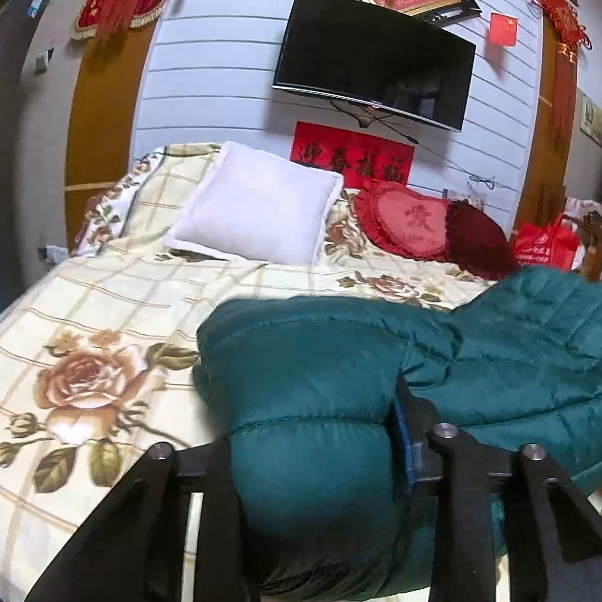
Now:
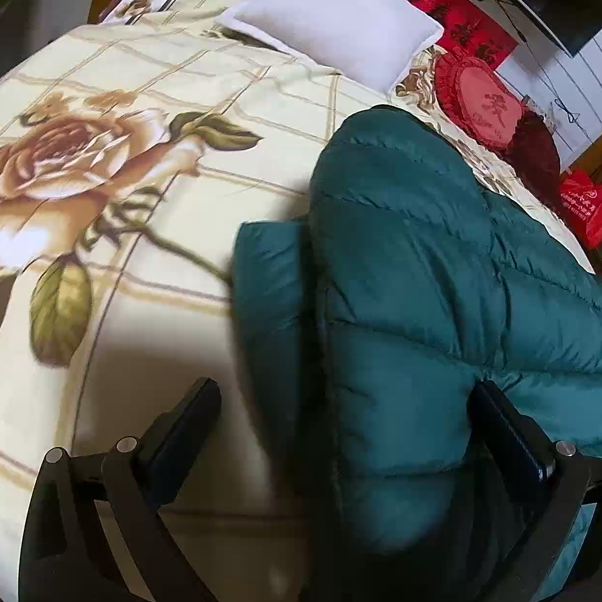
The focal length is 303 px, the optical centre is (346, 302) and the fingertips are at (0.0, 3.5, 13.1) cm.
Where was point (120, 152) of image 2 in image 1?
[120, 379]
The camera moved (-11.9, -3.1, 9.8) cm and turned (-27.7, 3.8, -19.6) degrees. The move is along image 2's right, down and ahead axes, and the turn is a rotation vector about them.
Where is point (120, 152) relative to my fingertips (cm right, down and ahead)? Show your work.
In image 1: (120, 379)
Lens distortion: too large to triangulate
Depth ≈ 14.4 cm
Right of the camera ≈ -15.3 cm
Down from the camera ≈ -10.2 cm
Offset = (right, down, depth) − fingertips = (-15.3, -10.2, 14.4) − (0.0, 3.5, 13.1) = (-15.3, -13.7, 1.3) cm
If I closed now, would that point be between the fingertips? no
